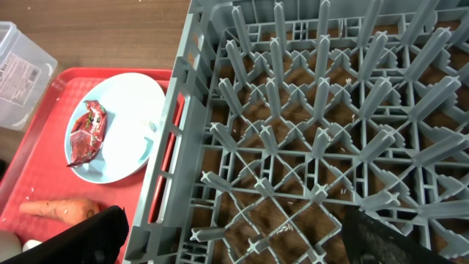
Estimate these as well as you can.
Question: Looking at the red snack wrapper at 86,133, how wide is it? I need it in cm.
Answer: The red snack wrapper at 86,133: about 5.3 cm.

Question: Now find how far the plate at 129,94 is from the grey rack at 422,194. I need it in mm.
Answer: Around 423 mm.

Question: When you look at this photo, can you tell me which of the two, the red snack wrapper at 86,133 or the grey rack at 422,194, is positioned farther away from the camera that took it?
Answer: Probably the red snack wrapper.

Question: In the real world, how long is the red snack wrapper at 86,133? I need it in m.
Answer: My estimate is 0.104 m.

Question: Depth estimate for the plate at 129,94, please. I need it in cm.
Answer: The camera is 40.2 cm from the plate at 129,94.

